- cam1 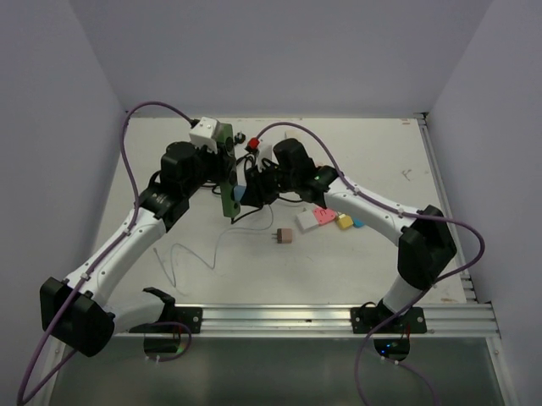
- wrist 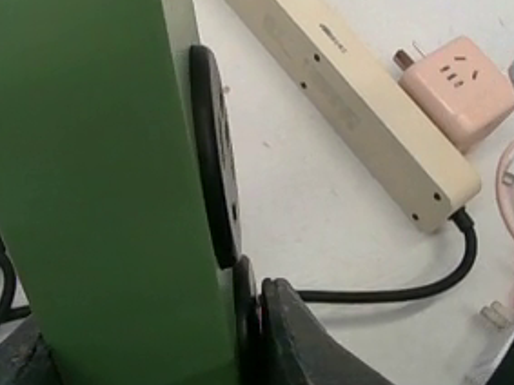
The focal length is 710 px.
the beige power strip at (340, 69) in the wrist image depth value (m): 0.437
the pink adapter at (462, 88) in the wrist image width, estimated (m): 0.060
